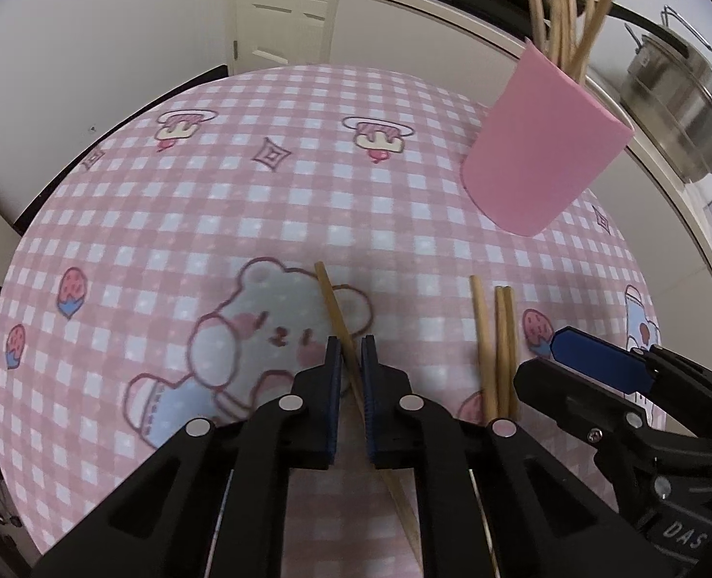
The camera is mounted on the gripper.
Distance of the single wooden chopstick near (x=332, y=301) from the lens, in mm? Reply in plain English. In this image, the depth of the single wooden chopstick near (x=332, y=301) is roughly 140 mm.
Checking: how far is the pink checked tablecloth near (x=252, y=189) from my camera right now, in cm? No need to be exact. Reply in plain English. The z-distance from the camera to the pink checked tablecloth near (x=252, y=189) is 16 cm.
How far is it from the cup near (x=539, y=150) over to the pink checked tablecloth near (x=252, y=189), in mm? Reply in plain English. The distance of the cup near (x=539, y=150) from the pink checked tablecloth near (x=252, y=189) is about 161 mm.
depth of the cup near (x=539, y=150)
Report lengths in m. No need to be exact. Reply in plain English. The range from the camera to the cup near (x=539, y=150) is 0.13 m.
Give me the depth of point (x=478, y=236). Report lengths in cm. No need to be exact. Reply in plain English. The z-distance from the camera to point (x=478, y=236) is 17 cm.
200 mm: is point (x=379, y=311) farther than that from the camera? No.
